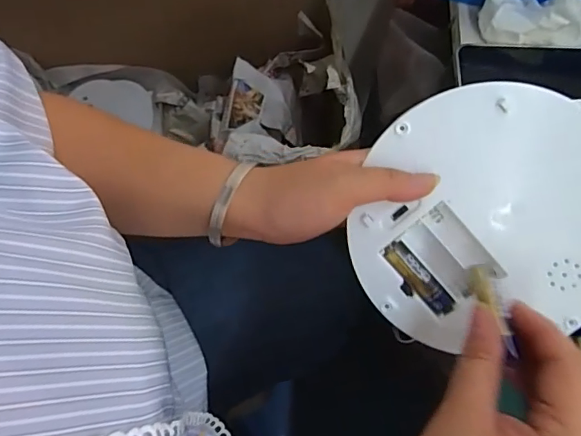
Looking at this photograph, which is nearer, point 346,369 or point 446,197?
point 446,197

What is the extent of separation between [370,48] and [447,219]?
588mm

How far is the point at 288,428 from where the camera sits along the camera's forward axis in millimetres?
1049

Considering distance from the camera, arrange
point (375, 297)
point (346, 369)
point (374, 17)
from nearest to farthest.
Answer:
1. point (375, 297)
2. point (374, 17)
3. point (346, 369)

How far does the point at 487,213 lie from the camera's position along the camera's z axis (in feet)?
0.899

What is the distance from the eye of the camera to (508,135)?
10.36 inches

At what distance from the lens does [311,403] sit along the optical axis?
3.478 feet

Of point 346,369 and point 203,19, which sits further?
point 346,369

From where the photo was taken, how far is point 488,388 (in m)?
0.220

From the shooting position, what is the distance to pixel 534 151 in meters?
0.263

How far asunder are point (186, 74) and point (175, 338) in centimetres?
66.9

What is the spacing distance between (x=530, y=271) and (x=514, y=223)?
0.029m

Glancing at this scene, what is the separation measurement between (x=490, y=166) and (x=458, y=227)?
0.040m

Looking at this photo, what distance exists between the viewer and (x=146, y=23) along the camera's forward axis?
834 mm

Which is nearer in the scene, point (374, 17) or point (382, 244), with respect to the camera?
point (382, 244)

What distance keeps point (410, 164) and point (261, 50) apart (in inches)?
25.29

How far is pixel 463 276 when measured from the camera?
0.979ft

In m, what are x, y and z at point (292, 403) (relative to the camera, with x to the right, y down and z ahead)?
(0.005, 0.393, 1.074)

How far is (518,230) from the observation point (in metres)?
0.274

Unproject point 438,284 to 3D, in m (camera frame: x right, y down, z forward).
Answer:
(0.086, 0.038, 0.291)

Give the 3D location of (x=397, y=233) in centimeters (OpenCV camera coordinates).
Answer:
(6.1, 0.9, 28.7)

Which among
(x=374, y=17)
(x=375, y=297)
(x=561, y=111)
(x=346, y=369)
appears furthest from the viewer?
(x=346, y=369)
